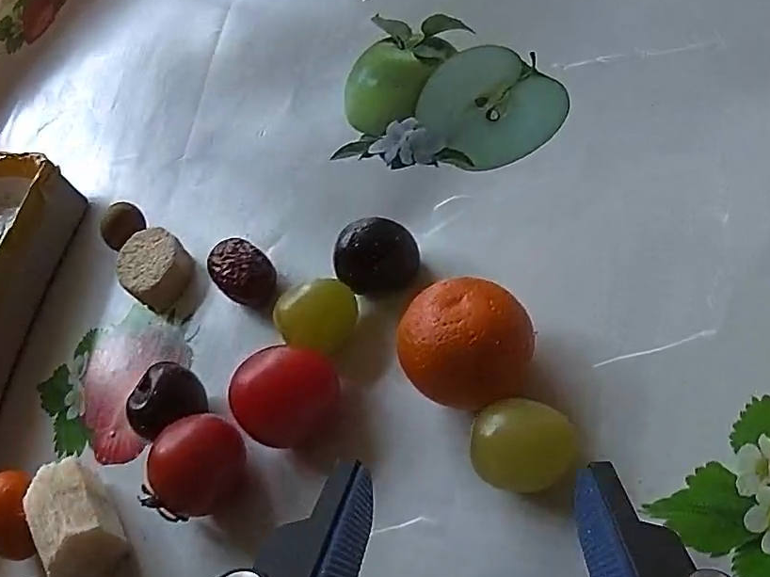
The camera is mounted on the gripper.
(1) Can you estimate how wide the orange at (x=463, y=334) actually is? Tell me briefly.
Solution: About 3.5cm across.
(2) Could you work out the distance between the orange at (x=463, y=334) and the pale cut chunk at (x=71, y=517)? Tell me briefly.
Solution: They're about 14.0cm apart.
